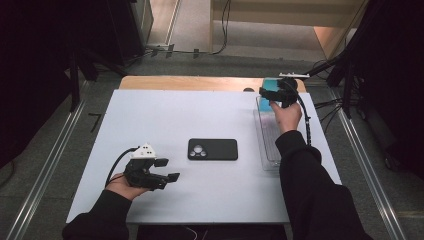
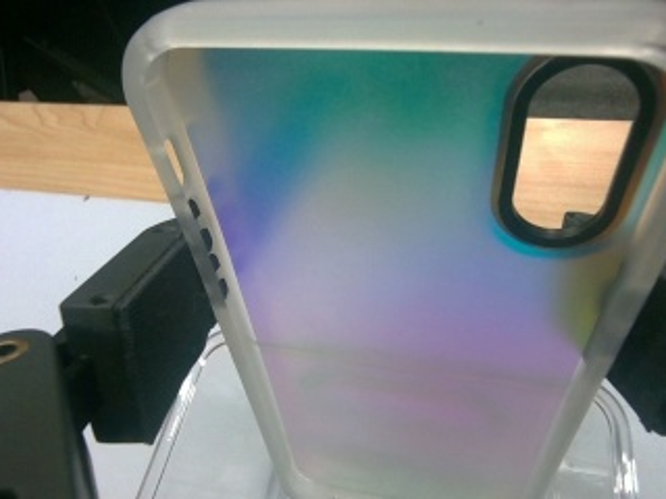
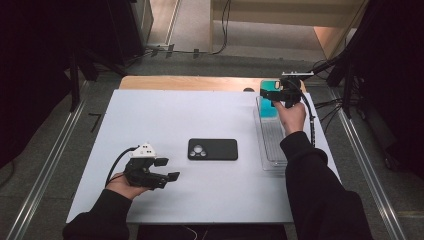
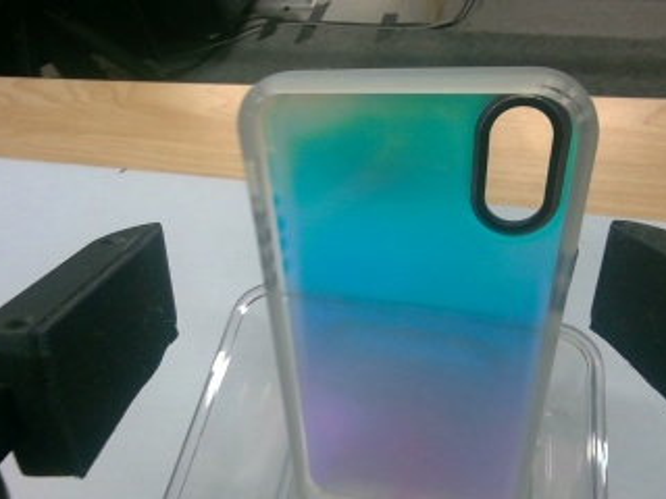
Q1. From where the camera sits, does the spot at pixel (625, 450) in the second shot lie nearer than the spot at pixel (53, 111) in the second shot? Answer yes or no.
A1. Yes.

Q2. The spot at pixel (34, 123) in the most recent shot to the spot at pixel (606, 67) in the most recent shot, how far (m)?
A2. 1.252

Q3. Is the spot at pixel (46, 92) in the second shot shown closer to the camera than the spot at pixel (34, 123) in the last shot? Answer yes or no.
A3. No.

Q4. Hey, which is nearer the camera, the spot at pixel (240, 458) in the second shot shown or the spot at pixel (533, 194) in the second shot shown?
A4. spot at pixel (240, 458) in the second shot shown

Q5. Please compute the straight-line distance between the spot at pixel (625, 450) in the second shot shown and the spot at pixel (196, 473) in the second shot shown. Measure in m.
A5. 0.152

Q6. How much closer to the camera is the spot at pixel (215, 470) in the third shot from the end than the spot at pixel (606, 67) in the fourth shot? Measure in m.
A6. 0.948

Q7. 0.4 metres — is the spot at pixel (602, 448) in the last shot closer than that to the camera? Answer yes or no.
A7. Yes.

